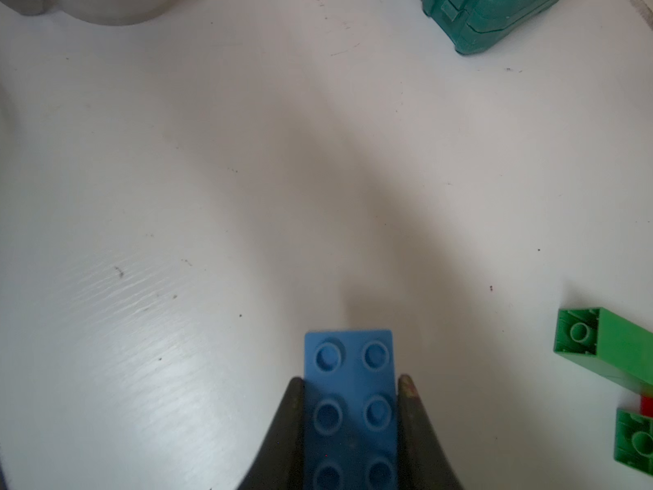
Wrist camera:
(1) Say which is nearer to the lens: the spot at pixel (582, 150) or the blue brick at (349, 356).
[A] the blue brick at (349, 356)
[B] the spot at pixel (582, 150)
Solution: A
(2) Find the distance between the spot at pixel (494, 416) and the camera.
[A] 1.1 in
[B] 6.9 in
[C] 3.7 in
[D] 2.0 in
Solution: B
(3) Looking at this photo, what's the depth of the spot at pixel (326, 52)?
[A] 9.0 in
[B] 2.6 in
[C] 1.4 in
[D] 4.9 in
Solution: A
